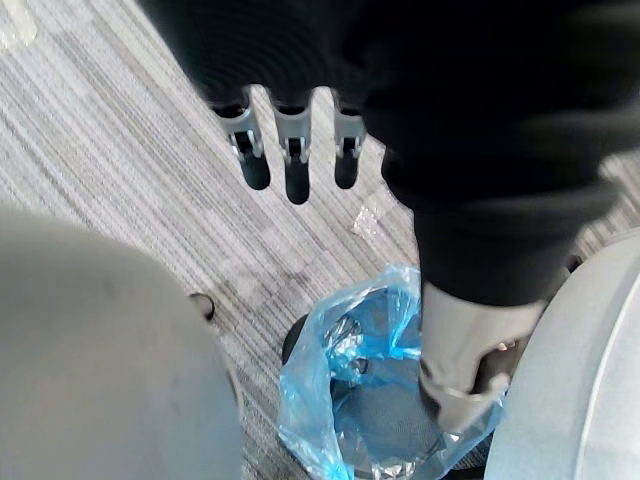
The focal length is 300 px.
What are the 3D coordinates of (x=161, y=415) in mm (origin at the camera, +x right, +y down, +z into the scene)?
(-89, 88, 161)

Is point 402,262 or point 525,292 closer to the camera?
point 525,292

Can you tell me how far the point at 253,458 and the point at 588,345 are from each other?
1.840 feet

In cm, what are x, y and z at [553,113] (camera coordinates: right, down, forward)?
(3.2, -1.9, 4.3)

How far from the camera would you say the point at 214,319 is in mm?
523

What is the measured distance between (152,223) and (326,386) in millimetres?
415

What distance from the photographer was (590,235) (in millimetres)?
916

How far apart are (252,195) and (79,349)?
48.3 cm

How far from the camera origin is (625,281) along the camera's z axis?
50.6 cm

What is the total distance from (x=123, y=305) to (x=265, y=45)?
6.47 inches

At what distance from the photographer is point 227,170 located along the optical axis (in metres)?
0.586

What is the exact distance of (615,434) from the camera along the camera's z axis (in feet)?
1.161

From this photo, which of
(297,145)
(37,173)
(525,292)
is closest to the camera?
(525,292)

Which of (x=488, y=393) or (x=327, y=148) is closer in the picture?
(x=488, y=393)

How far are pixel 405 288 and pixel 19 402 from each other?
330 mm

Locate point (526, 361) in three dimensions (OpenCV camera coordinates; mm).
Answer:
(359, 202, 549)

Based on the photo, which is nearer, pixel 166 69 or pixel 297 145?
pixel 297 145

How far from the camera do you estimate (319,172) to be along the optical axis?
0.652 m

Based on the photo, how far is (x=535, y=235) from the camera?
0.160 ft

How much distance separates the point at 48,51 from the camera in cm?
52.5

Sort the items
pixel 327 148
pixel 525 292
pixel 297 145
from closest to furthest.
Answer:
pixel 525 292 < pixel 297 145 < pixel 327 148

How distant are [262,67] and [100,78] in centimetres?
67.7

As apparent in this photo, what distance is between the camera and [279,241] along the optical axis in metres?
0.589
